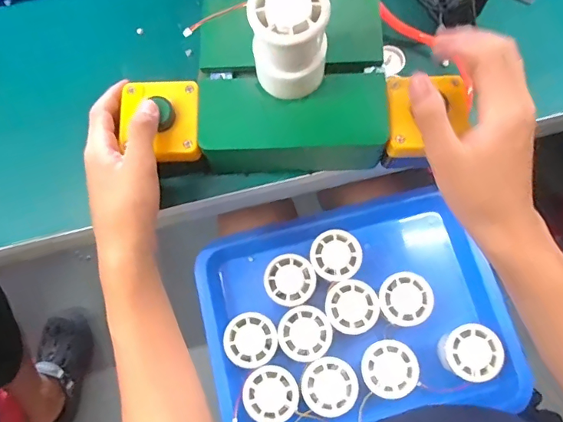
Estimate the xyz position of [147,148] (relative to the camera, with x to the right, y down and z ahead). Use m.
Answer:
(-0.108, -0.051, 0.370)

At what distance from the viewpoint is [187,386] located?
0.371 metres

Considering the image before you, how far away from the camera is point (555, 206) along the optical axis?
90.5cm

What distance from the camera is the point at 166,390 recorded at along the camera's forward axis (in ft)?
1.169

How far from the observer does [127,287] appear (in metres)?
0.350

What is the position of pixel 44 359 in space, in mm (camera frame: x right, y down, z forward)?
(-523, 327, 1007)

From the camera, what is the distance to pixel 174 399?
1.177ft

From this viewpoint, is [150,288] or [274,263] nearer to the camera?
[150,288]

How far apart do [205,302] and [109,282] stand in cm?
18.7

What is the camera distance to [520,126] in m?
0.311

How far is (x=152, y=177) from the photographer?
37.2 centimetres

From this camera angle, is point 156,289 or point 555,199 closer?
point 156,289

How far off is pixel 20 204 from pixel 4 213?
21 mm

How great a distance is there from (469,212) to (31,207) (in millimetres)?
498

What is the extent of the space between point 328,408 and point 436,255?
0.707ft

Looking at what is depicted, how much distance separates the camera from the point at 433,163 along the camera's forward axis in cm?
32.9

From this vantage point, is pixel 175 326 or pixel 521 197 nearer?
pixel 521 197

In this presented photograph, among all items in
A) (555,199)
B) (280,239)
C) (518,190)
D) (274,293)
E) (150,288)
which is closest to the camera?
(518,190)

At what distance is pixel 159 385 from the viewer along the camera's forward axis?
0.355 metres

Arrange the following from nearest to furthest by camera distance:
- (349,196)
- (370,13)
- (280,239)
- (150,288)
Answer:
(150,288), (370,13), (280,239), (349,196)

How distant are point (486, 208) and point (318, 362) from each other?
0.251 m

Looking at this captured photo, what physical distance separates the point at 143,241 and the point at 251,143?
0.124m

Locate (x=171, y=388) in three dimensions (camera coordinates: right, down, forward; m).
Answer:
(-0.087, 0.140, 0.360)
